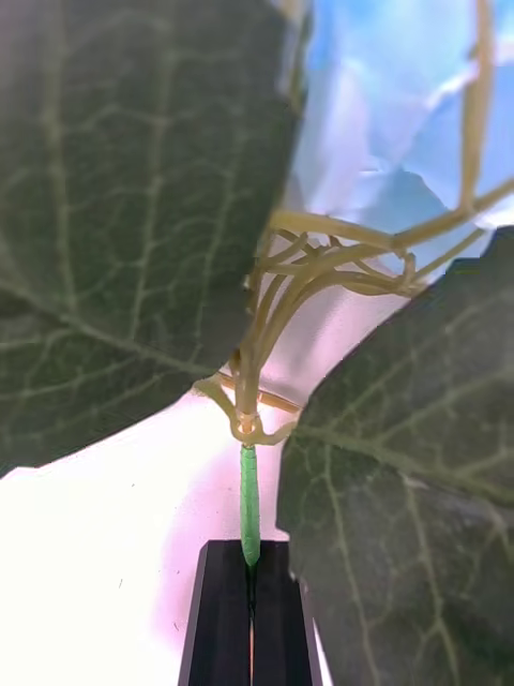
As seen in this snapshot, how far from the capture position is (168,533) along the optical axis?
113 millimetres

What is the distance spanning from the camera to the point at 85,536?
0.109 m

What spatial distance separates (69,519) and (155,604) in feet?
0.114

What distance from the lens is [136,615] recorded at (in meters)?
0.115

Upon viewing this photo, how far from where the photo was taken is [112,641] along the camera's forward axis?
115mm

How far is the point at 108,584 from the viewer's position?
0.112 m

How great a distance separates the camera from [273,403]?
0.112 meters

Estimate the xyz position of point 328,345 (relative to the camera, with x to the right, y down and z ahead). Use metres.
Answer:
(0.020, 0.001, 0.113)

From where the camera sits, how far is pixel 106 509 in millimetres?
109

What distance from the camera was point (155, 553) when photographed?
11.3 centimetres

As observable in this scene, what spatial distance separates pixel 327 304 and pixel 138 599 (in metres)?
0.095

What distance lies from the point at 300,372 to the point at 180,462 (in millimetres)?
40

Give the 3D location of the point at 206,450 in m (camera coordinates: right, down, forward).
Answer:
(-0.013, 0.028, 0.111)

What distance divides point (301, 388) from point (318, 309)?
0.022m

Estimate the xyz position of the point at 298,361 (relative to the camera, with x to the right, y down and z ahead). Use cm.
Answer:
(1.2, 0.5, 11.2)

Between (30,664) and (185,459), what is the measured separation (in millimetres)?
70

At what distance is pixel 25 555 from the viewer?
0.351 feet
